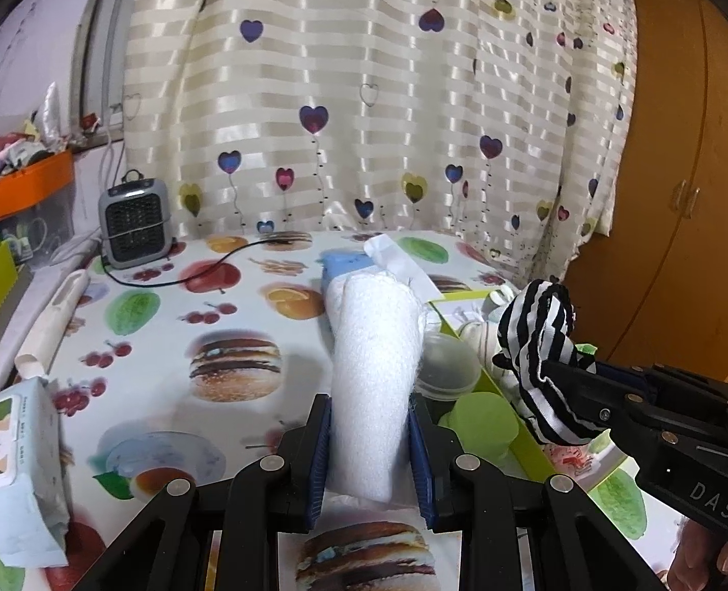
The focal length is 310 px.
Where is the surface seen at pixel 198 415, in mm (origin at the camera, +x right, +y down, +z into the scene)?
(-142, 99, 226)

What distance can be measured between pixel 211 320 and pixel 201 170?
357 mm

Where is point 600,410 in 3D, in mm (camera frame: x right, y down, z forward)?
(91, 42, 89)

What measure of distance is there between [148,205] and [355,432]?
0.464 m

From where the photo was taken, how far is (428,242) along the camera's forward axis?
59.3cm

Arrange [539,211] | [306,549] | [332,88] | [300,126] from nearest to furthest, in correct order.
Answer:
[306,549], [332,88], [300,126], [539,211]

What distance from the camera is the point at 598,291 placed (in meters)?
0.859

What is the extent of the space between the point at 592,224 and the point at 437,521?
1094 mm

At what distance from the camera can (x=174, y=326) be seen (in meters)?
0.312

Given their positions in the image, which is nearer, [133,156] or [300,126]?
[133,156]

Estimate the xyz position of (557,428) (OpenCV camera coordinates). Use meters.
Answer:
(0.079, 0.053, 0.102)

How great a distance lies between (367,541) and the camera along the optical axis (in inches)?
6.39

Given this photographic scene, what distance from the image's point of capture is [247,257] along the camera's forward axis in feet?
1.521

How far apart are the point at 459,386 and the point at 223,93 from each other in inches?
23.69

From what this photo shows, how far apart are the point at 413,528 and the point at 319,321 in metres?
0.241

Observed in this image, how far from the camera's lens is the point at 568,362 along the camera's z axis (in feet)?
0.398

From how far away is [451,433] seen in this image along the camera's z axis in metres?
0.088

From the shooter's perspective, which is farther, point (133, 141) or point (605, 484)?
point (133, 141)

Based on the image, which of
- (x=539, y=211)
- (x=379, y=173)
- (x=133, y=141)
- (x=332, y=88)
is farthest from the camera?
(x=539, y=211)

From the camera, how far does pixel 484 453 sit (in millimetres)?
180

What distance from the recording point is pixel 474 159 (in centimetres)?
72.8

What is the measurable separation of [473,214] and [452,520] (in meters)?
0.863

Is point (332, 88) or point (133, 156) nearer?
point (133, 156)
